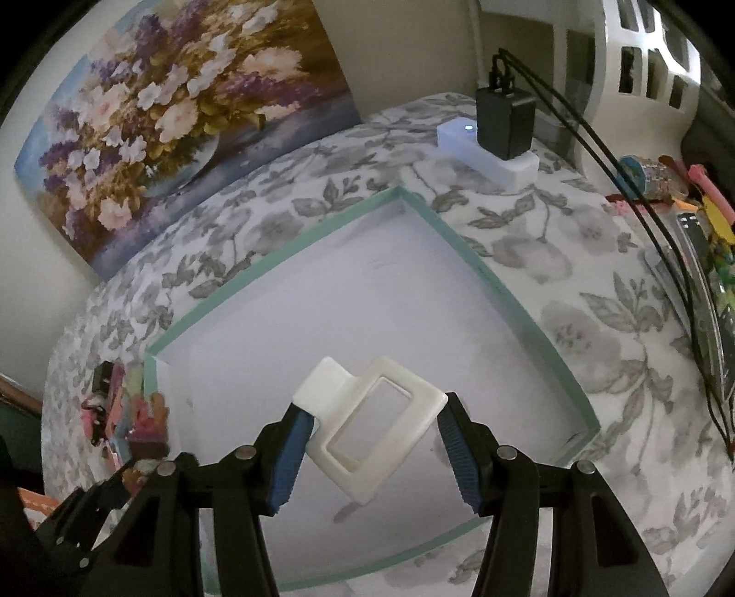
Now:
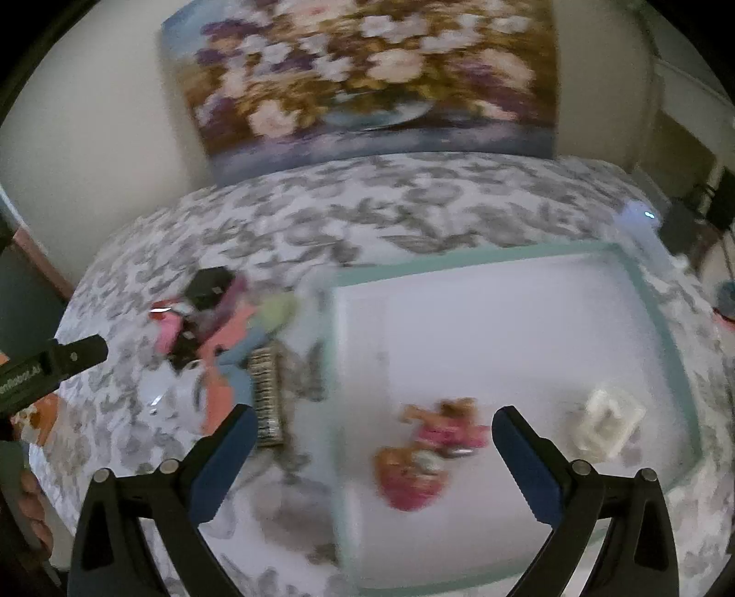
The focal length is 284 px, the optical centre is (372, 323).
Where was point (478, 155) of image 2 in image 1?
[280, 160]
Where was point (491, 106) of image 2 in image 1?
[271, 108]
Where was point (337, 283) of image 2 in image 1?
[150, 353]
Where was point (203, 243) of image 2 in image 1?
[101, 340]
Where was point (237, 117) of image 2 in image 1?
[91, 223]
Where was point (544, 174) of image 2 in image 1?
[344, 145]
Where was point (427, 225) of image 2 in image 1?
[219, 263]
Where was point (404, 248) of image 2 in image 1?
[197, 297]
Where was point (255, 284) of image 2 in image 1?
[127, 366]
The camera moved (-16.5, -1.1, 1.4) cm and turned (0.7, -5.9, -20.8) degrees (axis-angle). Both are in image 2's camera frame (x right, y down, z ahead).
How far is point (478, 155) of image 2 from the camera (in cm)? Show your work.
Same point in image 1: (280, 160)
Lens distortion: too large to triangulate
Depth ≈ 34.4 cm
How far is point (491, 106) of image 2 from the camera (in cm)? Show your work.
Same point in image 1: (271, 108)
Lens distortion: too large to triangulate
Depth ≈ 28.7 cm
